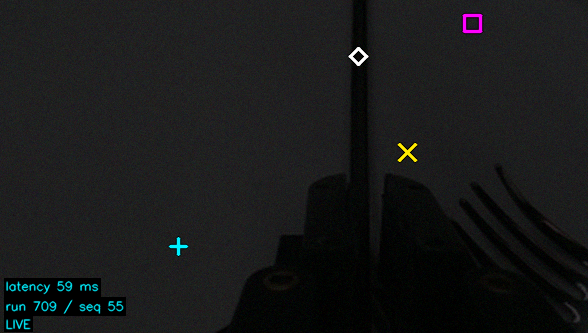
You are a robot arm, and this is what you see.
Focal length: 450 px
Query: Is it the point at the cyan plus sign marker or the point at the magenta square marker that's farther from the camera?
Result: The point at the magenta square marker.
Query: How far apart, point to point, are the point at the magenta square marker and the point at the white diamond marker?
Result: 4.0 cm.
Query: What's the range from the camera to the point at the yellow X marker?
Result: 12.7 cm.
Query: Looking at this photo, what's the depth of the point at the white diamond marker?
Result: 14.3 cm.
